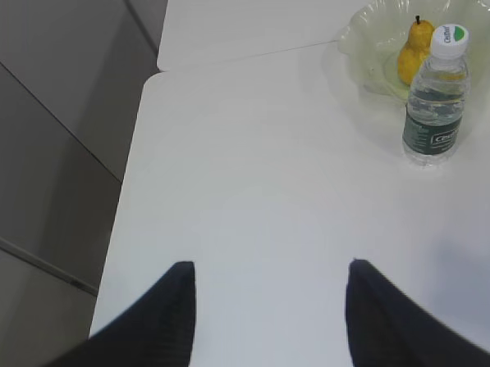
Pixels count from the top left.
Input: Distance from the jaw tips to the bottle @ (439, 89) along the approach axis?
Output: It's 31.4 cm.
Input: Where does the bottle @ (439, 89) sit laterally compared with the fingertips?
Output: Probably 17.3 cm to the right.
